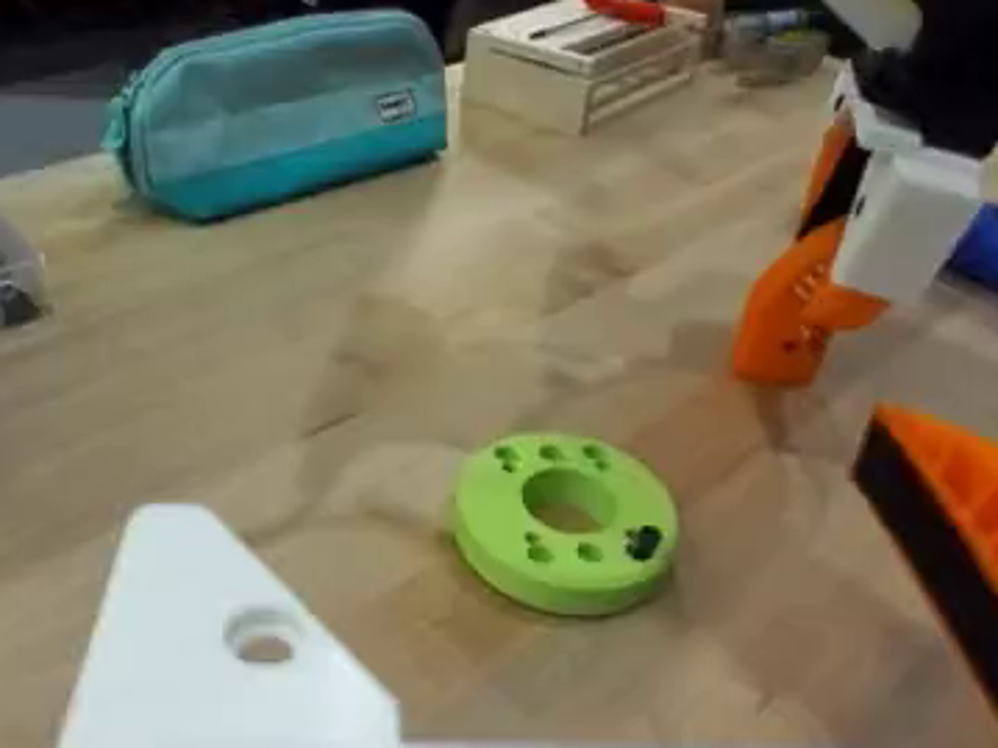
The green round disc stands 2.2 centimetres high.
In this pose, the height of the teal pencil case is 9.4 centimetres.
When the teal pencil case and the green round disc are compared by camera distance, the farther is the teal pencil case.
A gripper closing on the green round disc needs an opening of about 8.5 centimetres.
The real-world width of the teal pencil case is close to 9.8 centimetres.
